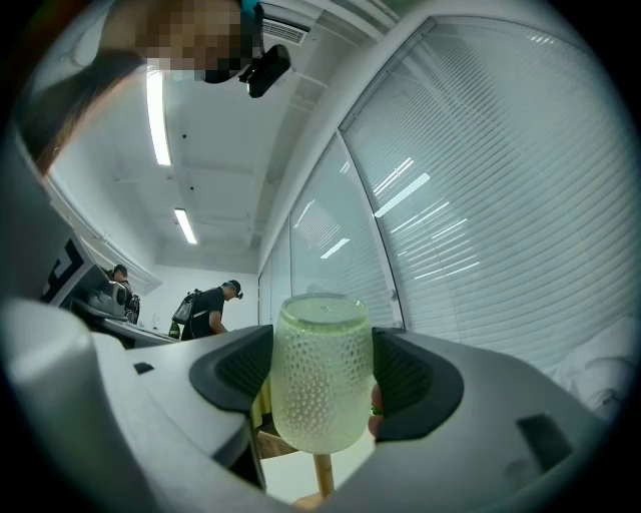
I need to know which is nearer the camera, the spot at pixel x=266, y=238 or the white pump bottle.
I can't answer that: there isn't a white pump bottle in the photo.

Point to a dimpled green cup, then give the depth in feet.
x=321, y=377, 0.2 feet

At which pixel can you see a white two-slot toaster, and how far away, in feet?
I don't see a white two-slot toaster.

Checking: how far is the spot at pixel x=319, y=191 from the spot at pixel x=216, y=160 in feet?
About 6.9 feet.

